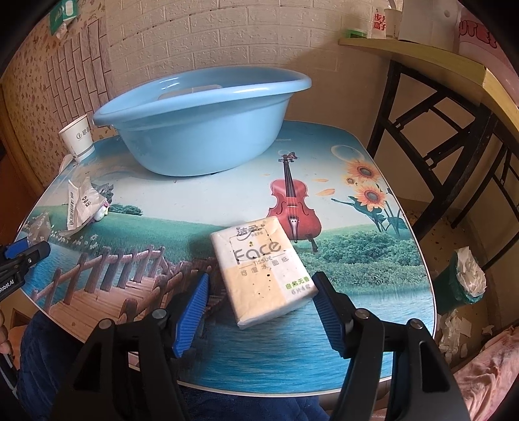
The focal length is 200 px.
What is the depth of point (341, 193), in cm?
18.4
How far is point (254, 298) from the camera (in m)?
0.097
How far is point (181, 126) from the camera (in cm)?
13.0
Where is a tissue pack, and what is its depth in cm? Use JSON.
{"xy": [267, 281], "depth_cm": 10.3}
